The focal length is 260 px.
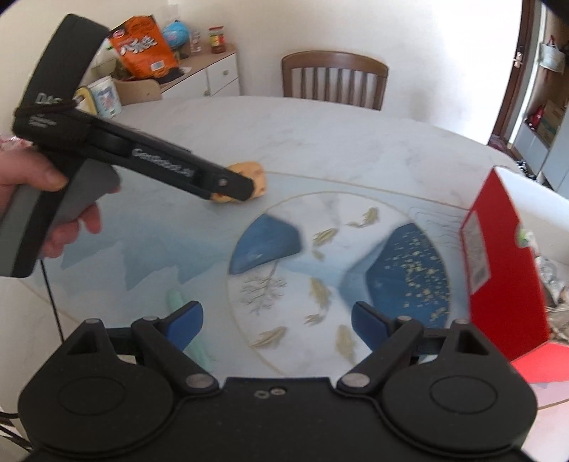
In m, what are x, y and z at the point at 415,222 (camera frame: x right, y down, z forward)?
(0.176, -0.027, 0.309)

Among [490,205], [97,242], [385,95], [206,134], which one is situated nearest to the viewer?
[490,205]

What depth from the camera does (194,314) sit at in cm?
11.5

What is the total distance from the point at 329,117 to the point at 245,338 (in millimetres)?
452

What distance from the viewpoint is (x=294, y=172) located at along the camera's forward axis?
376 mm

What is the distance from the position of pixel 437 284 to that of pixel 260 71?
120.6cm

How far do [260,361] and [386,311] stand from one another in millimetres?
128

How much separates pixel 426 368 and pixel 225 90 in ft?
4.018

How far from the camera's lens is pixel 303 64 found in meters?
0.898

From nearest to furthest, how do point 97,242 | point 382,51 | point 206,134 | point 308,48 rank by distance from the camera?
1. point 97,242
2. point 206,134
3. point 382,51
4. point 308,48

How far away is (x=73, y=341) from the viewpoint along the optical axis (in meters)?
0.064

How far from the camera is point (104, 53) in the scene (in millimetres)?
562

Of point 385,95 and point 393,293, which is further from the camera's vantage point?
point 385,95

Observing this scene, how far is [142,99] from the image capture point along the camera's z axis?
2.124 feet

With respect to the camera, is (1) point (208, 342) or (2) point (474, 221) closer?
(1) point (208, 342)

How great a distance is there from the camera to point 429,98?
3.059ft

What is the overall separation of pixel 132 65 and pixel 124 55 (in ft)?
0.156

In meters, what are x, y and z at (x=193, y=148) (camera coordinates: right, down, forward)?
(-0.151, -0.170, 0.435)

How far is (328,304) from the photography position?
9.69 inches

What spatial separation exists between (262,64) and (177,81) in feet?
1.722

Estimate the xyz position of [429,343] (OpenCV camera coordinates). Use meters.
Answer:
(0.054, 0.036, 0.080)

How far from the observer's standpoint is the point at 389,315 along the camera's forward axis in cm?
23.5

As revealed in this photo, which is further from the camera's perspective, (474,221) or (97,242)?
(97,242)
